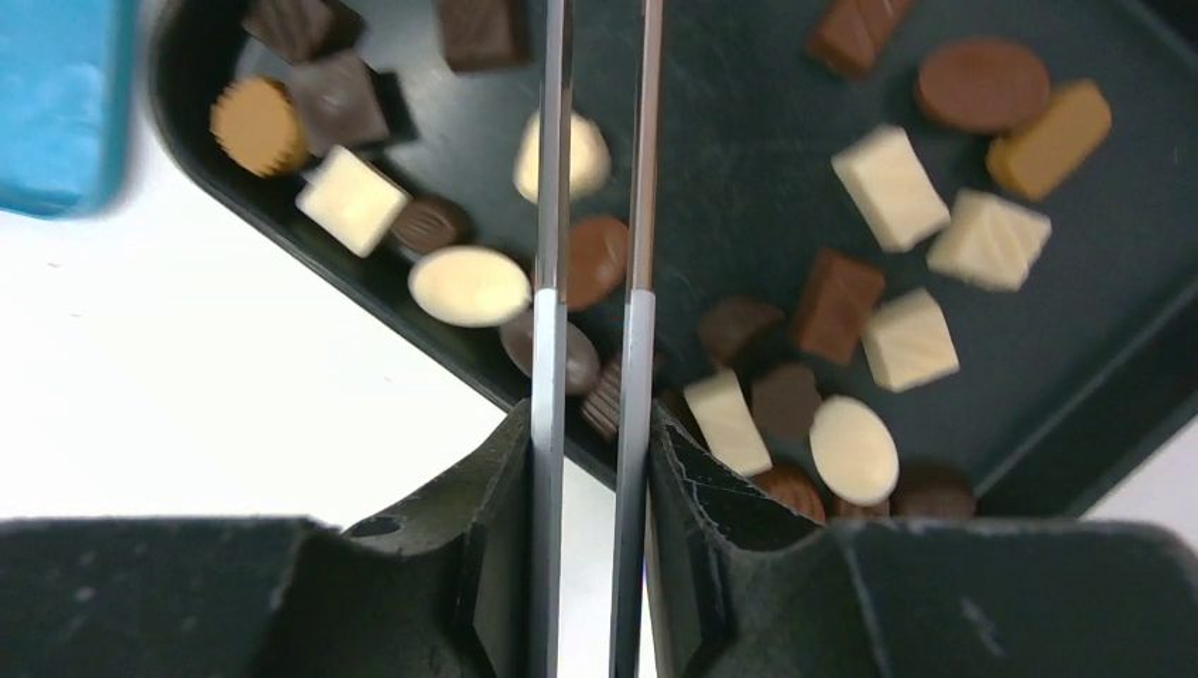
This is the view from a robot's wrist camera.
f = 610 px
<question>Looking at the frame, which way is the black tray at pixel x=1071, y=394 from the chocolate at pixel x=846, y=283, up or down?
Options: down | up</question>
<answer>down</answer>
<question>Going by the photo, to move the black tray at pixel x=1071, y=394 to where the chocolate at pixel x=846, y=283 is, would you go right or left?
Options: right | left</question>
<answer>left</answer>
<question>Given a 5 cm finger opening, is the chocolate at pixel x=846, y=283 too wide?
Options: Yes | No</question>
<answer>No</answer>
